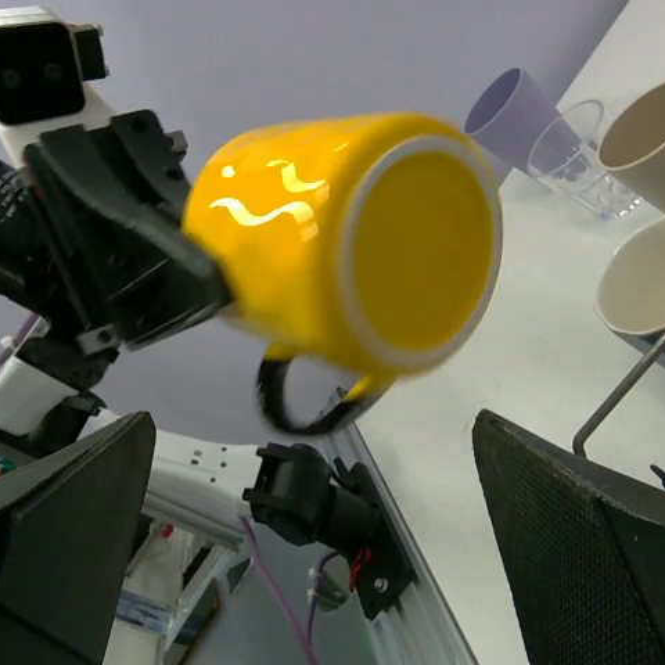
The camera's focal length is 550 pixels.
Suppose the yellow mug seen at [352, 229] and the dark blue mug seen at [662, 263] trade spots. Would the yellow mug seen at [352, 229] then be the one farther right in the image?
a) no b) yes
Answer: b)
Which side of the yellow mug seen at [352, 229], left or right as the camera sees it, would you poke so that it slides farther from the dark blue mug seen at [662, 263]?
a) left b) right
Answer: b)
